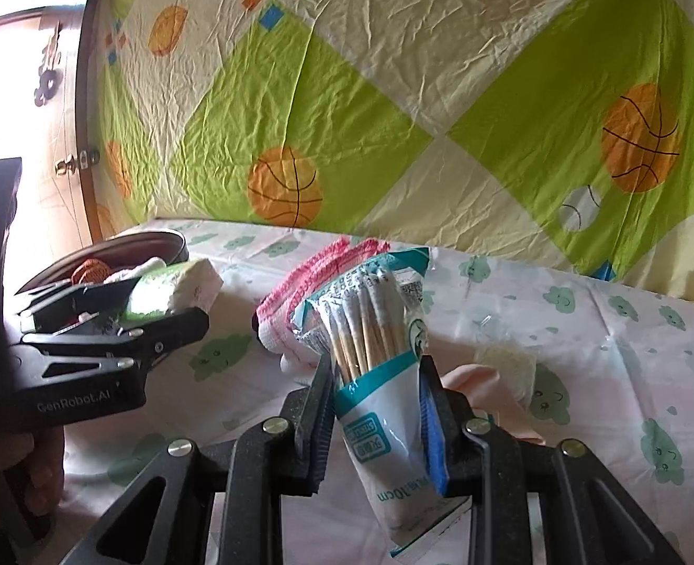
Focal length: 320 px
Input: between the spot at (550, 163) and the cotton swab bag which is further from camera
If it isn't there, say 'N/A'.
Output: spot at (550, 163)
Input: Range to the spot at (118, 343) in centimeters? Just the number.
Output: 11.2
